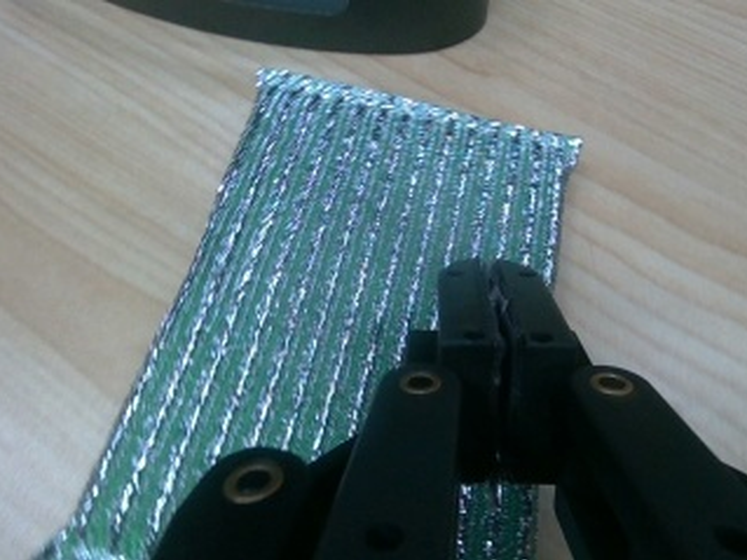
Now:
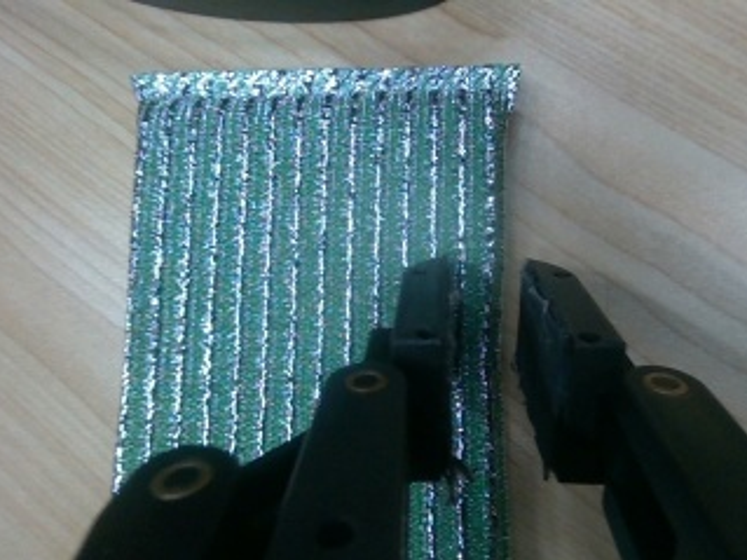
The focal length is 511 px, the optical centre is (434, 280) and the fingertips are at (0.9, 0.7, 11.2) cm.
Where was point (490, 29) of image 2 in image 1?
[477, 69]
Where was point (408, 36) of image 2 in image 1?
[416, 69]
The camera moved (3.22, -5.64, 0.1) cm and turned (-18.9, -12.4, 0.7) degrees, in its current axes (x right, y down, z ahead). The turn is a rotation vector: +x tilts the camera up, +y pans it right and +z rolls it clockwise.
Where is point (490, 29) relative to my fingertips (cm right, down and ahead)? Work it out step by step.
Match in image 1: (477, 69)
Lens distortion: small
With the camera's turn undone = (477, 69) rotated by (18.9, 12.4, -0.7) degrees = (614, -190)
Disparity in y = -190 - 29 = -219 px
Pixels from centre = -190 - 280 = -470 px
Depth = (focal length × move down - pixels from centre × move ahead) / disparity = (511 × (-5.64) - (-470) × 0.1) / (-219) = (-2882.04 - (-47)) / (-219) = -2835.04 / (-219) = 12.9 cm
Right of the camera = (x - centre x) × depth / focal length = (490 - 434) × 12.9 / 511 = 1.4 cm
Down from the camera = (y - centre y) × depth / focal length = (29 - 280) × 12.9 / 511 = -6.3 cm
From the fingertips = (right, down, depth) - fingertips = (1.4, -6.3, 12.9) - (0.9, 0.7, 11.2) = (0.5, -7.0, 1.7) cm
Between the fingers? no
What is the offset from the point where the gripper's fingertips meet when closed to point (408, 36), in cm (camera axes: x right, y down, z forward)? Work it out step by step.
Match in image 1: (416, 69)
Lens distortion: small
With the camera's turn undone = (416, 69) rotated by (18.9, 12.4, -0.7) degrees = (533, -177)
Disparity in y = -177 - 36 = -213 px
Pixels from centre = -177 - 280 = -457 px
Depth = (focal length × move down - pixels from centre × move ahead) / disparity = (511 × (-5.64) - (-457) × 0.1) / (-213) = (-2882.04 - (-45.7)) / (-213) = -2836.34 / (-213) = 13.3 cm
Right of the camera = (x - centre x) × depth / focal length = (408 - 434) × 13.3 / 511 = -0.7 cm
Down from the camera = (y - centre y) × depth / focal length = (36 - 280) × 13.3 / 511 = -6.4 cm
From the fingertips = (right, down, depth) - fingertips = (-0.7, -6.4, 13.3) - (0.9, 0.7, 11.2) = (-1.6, -7.1, 2.1) cm
Between the fingers? no
